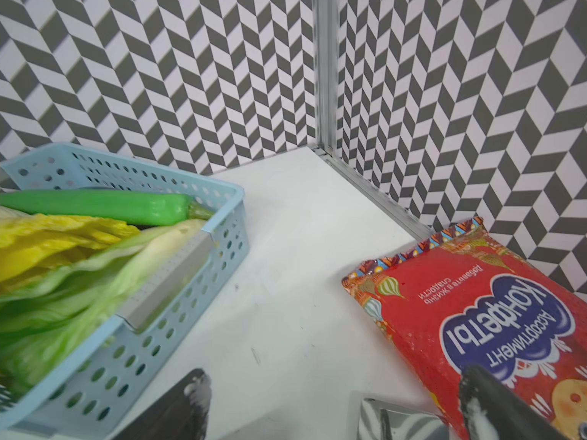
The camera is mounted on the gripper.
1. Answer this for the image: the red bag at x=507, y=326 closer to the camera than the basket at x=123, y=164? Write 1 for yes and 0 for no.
1
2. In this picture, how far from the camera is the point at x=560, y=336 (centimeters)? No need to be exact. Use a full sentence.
The z-distance from the camera to the point at x=560, y=336 is 18 centimeters.
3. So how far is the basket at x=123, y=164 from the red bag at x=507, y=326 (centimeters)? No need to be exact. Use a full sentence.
distance from the basket at x=123, y=164 to the red bag at x=507, y=326 is roughly 42 centimeters
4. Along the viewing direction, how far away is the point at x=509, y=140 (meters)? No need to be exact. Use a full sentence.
Measured from the camera, the point at x=509, y=140 is 0.27 meters away.
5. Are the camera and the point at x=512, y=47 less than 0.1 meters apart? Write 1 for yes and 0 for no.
0
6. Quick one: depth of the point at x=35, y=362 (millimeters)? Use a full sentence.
In camera coordinates, the point at x=35, y=362 has a depth of 186 millimeters.
